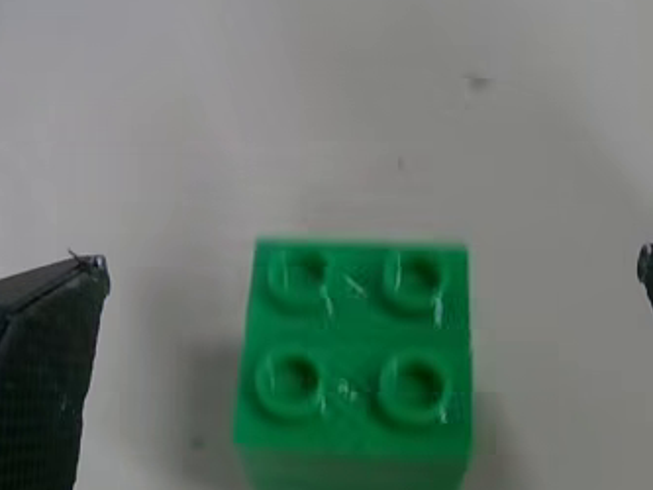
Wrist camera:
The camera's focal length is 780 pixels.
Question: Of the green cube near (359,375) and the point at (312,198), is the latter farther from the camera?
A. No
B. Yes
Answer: B

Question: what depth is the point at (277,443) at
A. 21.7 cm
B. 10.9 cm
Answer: B

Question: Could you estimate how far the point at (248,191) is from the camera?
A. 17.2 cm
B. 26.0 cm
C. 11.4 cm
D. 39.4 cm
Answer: A

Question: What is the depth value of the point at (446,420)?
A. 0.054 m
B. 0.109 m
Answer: B

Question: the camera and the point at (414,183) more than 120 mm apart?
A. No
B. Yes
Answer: B

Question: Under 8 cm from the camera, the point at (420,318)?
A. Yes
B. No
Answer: B

